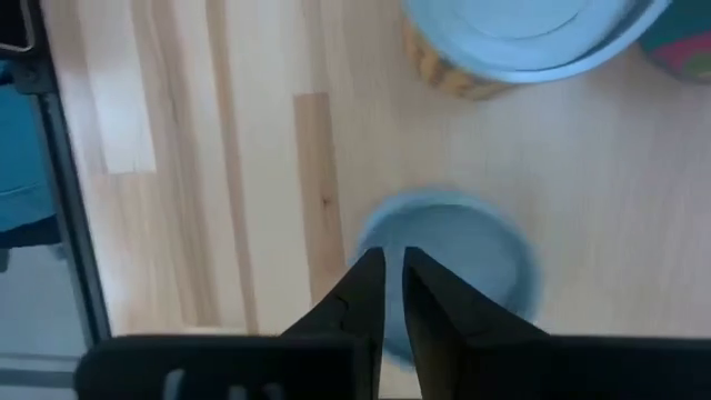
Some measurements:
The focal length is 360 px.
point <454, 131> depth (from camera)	0.183 m
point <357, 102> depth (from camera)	0.189 m
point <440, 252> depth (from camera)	0.201 m
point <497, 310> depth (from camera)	0.068 m
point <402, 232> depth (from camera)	0.202 m
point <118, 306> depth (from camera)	0.238 m
